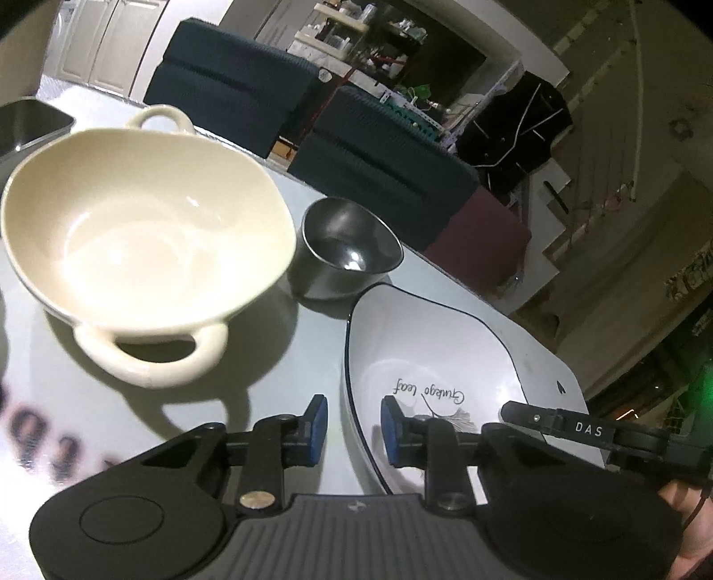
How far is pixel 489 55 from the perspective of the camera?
55.53 inches

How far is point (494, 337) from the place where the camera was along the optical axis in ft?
0.946

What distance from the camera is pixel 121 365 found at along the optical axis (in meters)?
0.087

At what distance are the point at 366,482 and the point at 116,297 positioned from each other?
0.185 metres

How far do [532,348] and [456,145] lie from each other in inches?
56.20

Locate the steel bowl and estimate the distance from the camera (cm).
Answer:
[348, 250], 30.2 cm

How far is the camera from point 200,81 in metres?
0.546

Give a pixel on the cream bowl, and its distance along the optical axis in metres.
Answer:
(147, 237), 0.198 metres

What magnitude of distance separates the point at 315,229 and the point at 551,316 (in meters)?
2.862

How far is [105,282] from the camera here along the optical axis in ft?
0.522

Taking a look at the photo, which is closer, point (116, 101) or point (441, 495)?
point (441, 495)

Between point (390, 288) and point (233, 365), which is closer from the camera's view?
point (233, 365)

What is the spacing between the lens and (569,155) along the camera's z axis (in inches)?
56.48

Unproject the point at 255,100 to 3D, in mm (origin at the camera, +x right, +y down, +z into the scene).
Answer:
(-218, -487, 577)

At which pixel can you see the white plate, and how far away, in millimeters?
(424, 357), 271 millimeters

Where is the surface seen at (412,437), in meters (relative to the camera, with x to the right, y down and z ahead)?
(0.018, 0.034, 0.099)

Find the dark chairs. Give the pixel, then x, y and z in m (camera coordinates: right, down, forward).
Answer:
(383,165), at (0.060, -0.349, 0.667)

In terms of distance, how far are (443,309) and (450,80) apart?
2059mm

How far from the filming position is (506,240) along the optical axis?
1.669 meters

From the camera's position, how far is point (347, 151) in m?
0.648

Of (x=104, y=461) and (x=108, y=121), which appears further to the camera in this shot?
(x=108, y=121)

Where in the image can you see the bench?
[276, 357]
